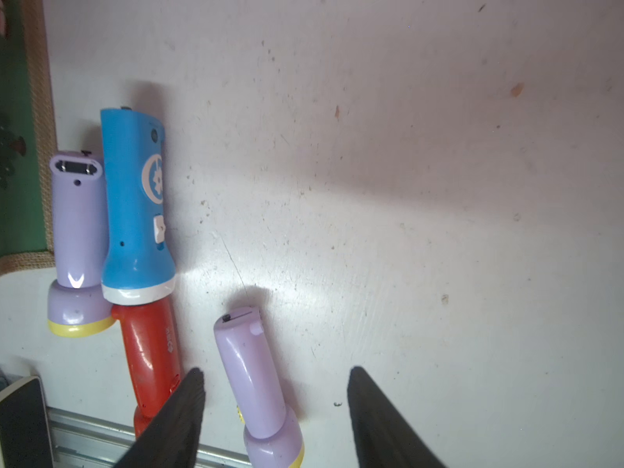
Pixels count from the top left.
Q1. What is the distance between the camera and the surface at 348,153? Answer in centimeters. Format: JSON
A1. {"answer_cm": 18.8}

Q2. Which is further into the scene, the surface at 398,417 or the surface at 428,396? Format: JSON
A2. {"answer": "surface at 428,396"}

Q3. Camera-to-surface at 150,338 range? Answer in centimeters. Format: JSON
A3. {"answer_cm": 17.8}

